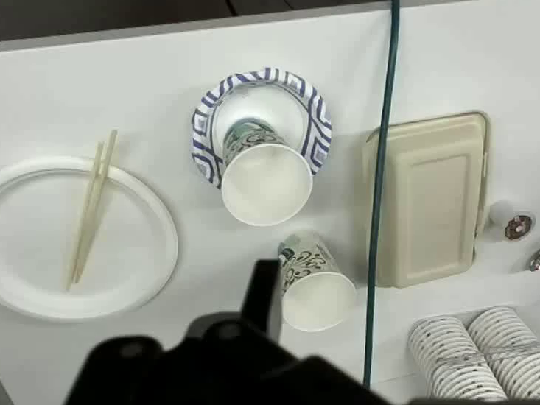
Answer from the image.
Prompt: Checking: how far is the beige takeout box at (435, 209) from my camera right now?
Response: 24.4 in

Prompt: What is the distance between the camera and the patterned paper cup at (317, 300)?
Response: 24.2 in

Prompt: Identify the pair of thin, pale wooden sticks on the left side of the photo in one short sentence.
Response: They are a pair of chopsticks.

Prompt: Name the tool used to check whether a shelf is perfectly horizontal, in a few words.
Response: A spirit level

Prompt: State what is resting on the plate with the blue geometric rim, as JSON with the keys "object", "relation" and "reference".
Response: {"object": "paper cup", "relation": "on", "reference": "plate with the blue geometric rim"}

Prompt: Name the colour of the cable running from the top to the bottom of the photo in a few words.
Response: Dark teal green

